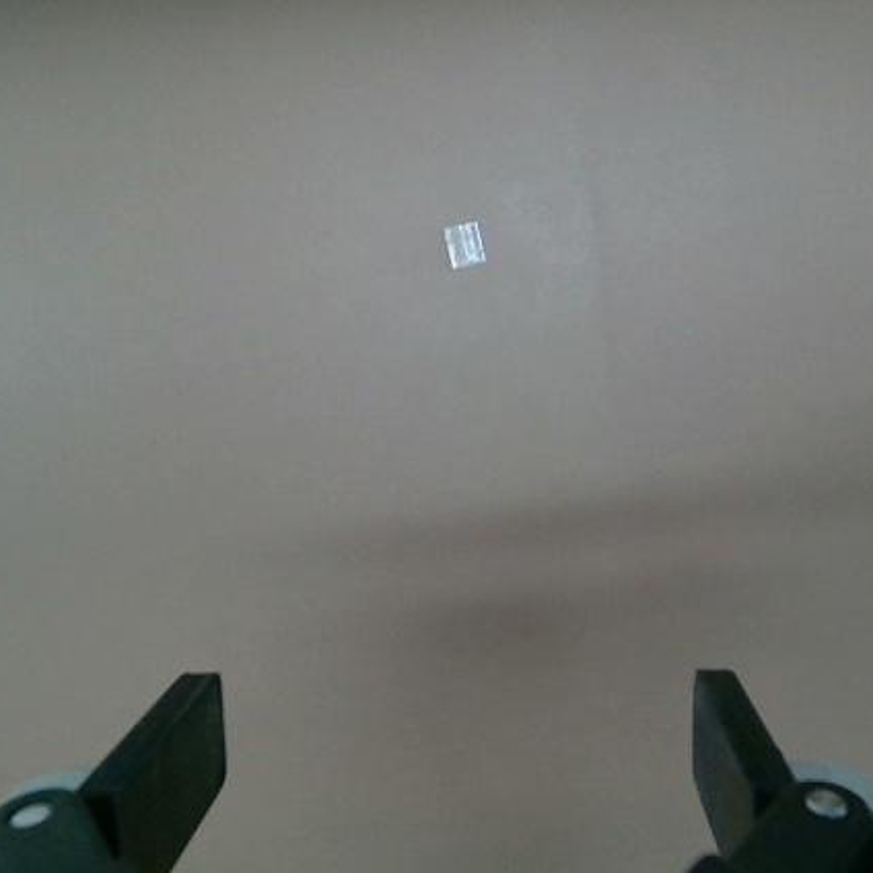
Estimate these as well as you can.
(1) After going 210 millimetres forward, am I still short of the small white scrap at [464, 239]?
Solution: Yes.
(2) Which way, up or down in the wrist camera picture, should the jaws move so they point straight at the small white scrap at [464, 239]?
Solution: Up.
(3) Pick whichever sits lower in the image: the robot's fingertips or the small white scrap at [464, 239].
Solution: The robot's fingertips.
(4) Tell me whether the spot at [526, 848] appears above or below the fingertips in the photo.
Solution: Below.
